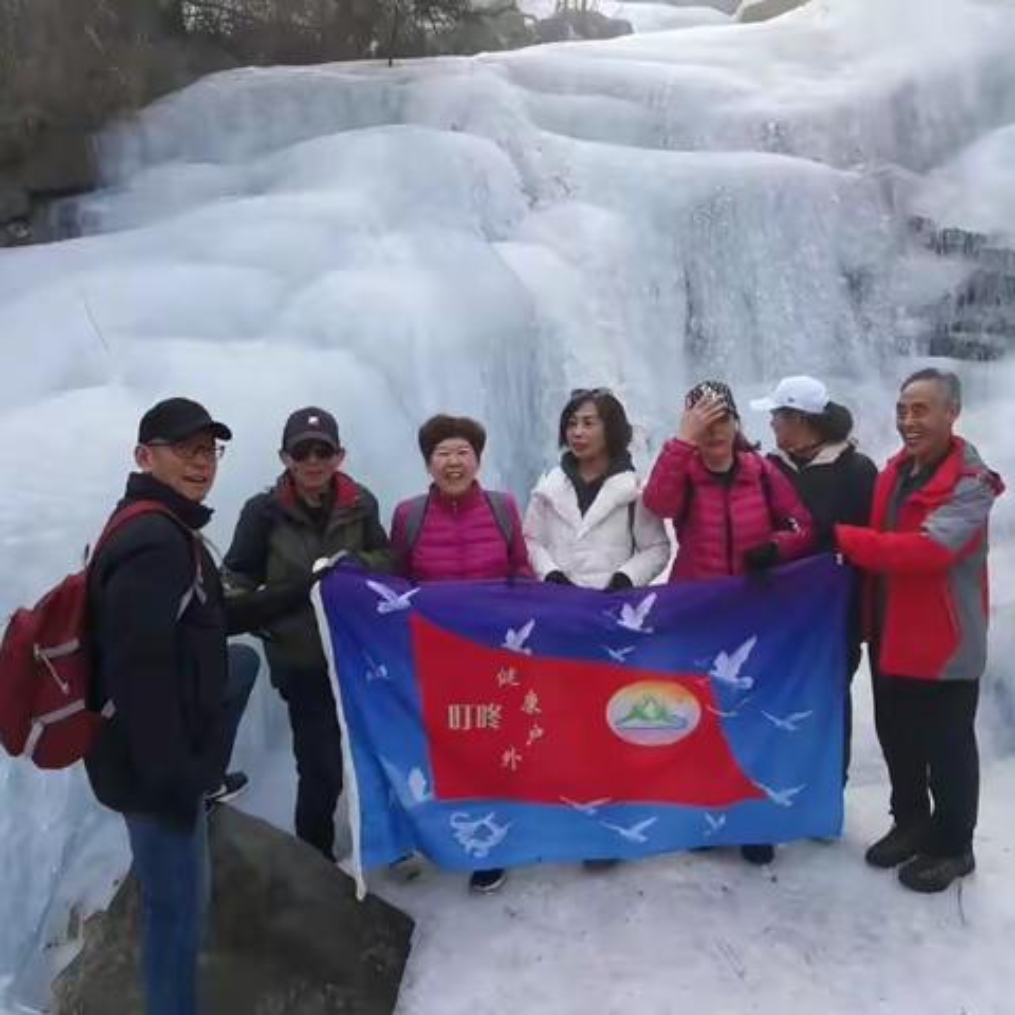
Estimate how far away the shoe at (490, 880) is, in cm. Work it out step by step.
Edges: (468, 881), (506, 878)
Real size across the view ≈ 10.7 cm
Size in the image = √((506 - 468)² + (881 - 878)²) = 38 px
Focal length ≈ 1160 px
Depth = focal length × real size / size in the image = 1160 × 10.7 / 38 = 326.6 cm
